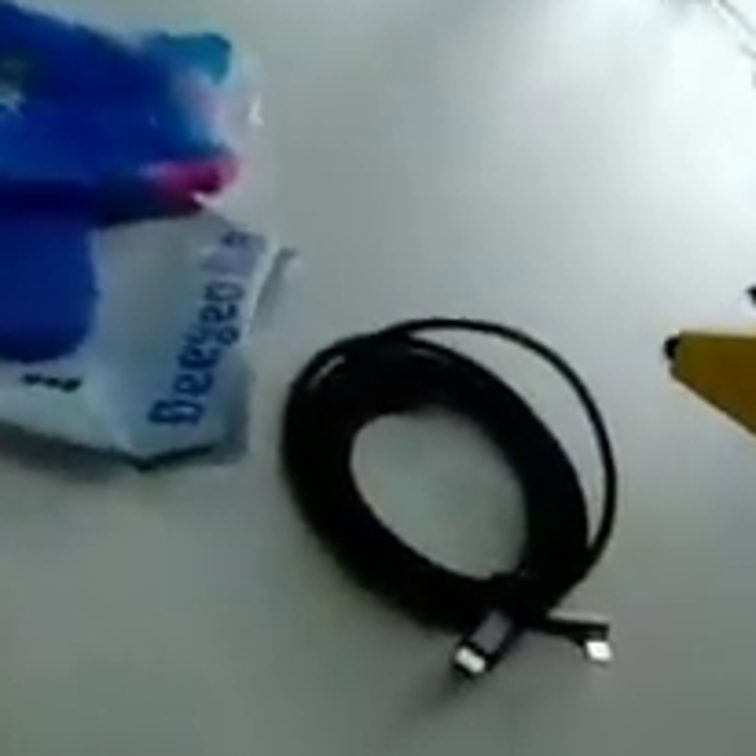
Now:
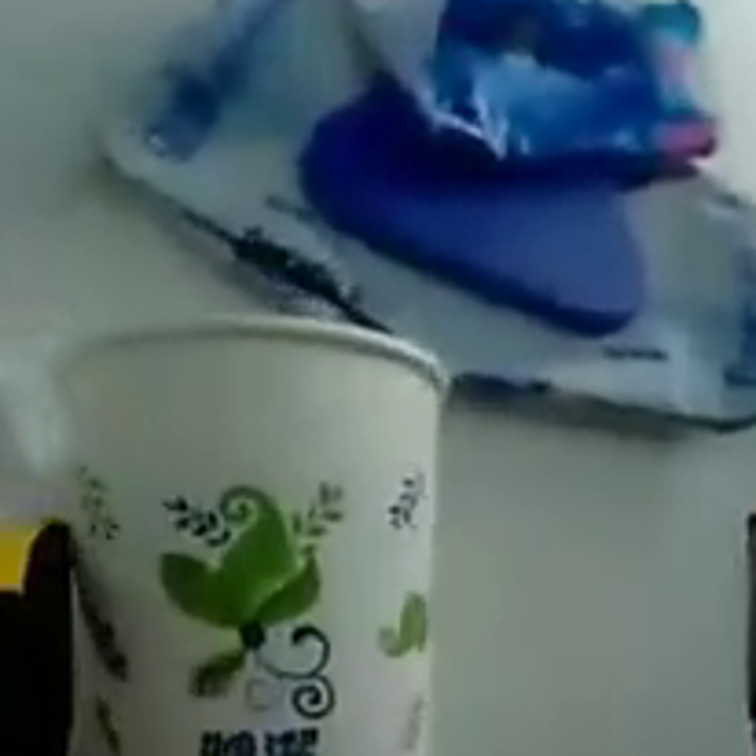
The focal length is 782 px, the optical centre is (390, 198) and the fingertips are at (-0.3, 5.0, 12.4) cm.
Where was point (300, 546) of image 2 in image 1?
out of view
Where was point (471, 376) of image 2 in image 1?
out of view
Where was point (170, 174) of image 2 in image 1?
out of view
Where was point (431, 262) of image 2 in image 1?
out of view
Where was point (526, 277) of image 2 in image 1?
out of view
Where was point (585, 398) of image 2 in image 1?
out of view
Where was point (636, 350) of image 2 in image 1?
[55, 378]
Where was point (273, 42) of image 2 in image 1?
out of view
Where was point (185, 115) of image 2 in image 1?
out of view
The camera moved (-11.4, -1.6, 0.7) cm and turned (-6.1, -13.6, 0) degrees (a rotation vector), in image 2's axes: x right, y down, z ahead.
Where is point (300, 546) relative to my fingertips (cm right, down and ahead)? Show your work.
In image 1: out of view, so can't triangulate
Estimated depth ~ 9.9 cm
Right of the camera ~ -1.2 cm
Down from the camera ~ 4.8 cm
Offset = (right, down, depth) - fingertips = (-1.2, 4.8, 9.9) - (-0.3, 5.0, 12.4) = (-0.9, -0.2, -2.5) cm
Between the fingers? maybe
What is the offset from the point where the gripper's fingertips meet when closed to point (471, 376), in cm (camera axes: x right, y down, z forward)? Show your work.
In image 1: out of view, so can't triangulate
Estimated depth ~ 19.1 cm
Right of the camera = (x - centre x) * depth / focal length = (471 - 390) * 19.1 / 782 = 2.0 cm
Down from the camera = (y - centre y) * depth / focal length = (376 - 198) * 19.1 / 782 = 4.3 cm
Offset = (right, down, depth) - fingertips = (2.0, 4.3, 19.1) - (-0.3, 5.0, 12.4) = (2.3, -0.7, 6.7) cm
Between the fingers? no
